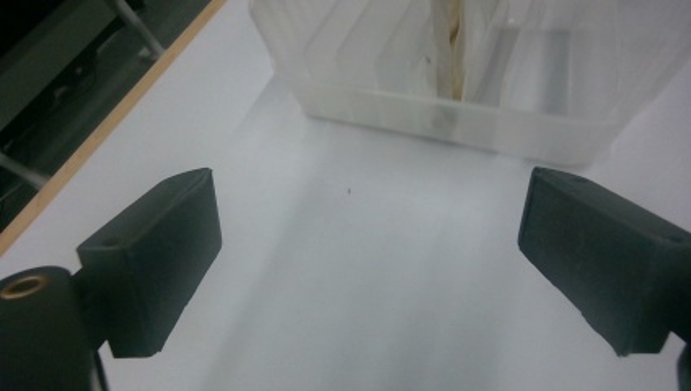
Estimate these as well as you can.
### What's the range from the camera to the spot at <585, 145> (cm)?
Approximately 19.8 cm

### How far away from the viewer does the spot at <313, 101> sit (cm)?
Approximately 27.4 cm

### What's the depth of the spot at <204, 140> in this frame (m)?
Approximately 0.314 m

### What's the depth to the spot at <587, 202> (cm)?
Approximately 7.7 cm

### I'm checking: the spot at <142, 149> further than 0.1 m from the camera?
Yes

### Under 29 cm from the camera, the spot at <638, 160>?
Yes

